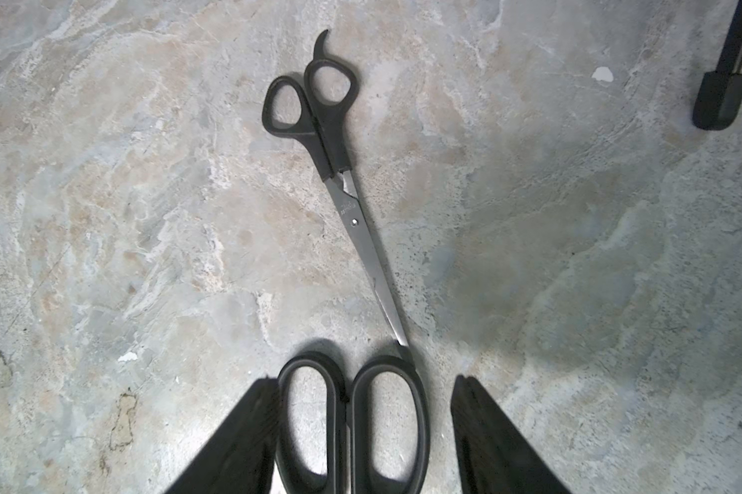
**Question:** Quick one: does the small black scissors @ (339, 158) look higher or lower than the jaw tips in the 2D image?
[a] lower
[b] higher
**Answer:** b

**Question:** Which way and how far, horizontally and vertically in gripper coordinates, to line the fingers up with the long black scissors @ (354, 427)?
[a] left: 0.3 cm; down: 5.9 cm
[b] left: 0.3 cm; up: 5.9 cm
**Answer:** a

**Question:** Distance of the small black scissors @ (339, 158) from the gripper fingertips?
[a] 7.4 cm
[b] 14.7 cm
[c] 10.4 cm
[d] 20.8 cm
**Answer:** c

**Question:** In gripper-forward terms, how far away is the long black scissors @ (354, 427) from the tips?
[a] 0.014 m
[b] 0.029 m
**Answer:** b

